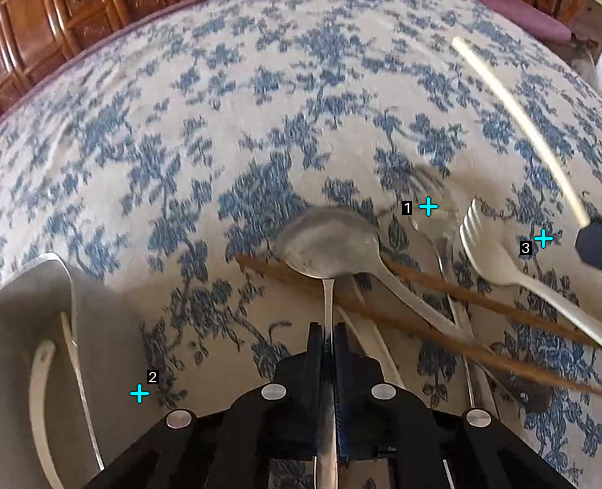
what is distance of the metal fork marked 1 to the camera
around 6.1 inches
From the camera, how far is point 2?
around 4.4 inches
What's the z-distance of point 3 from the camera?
around 5.5 inches
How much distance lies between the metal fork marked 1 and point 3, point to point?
around 3.0 inches
